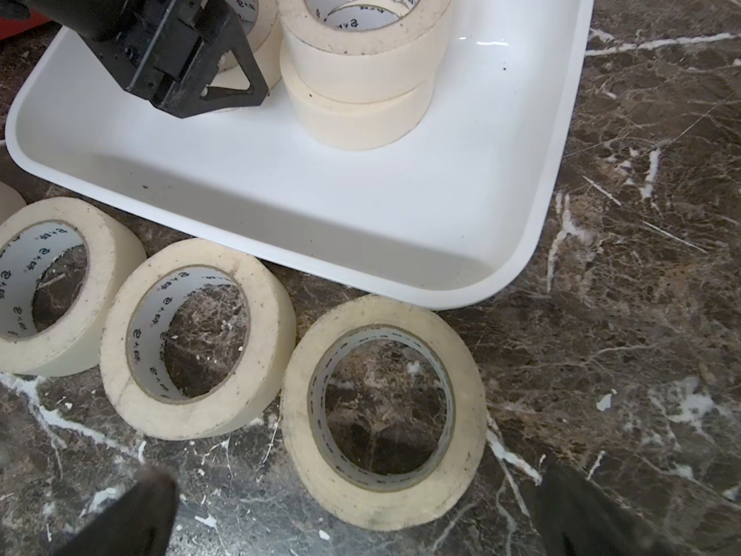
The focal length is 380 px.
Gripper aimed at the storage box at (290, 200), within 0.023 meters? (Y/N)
N

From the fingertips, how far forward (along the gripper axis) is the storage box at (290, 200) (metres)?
0.219

